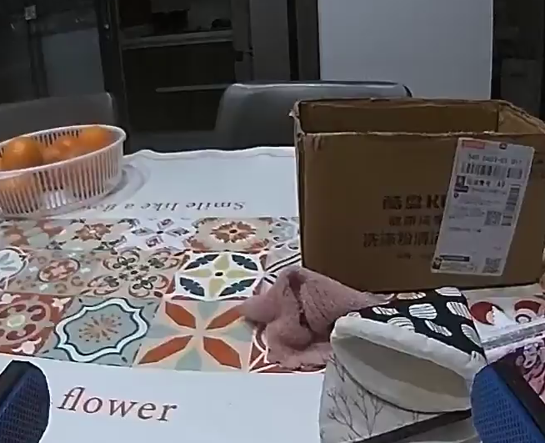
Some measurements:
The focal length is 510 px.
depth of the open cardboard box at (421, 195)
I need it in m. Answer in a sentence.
The camera sees the open cardboard box at (421, 195) at a depth of 0.416 metres.
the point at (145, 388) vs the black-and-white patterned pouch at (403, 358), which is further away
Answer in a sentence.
In this photo, of the point at (145, 388) and the black-and-white patterned pouch at (403, 358), the more distant one is the point at (145, 388).
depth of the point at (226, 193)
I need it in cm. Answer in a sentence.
From where the picture was taken, the point at (226, 193) is about 71.4 centimetres away.
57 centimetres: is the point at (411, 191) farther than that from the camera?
No.
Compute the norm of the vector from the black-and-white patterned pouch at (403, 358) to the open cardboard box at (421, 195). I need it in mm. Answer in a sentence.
The direct distance between the black-and-white patterned pouch at (403, 358) and the open cardboard box at (421, 195) works out to 173 millimetres.
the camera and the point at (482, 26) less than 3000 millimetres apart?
Yes.
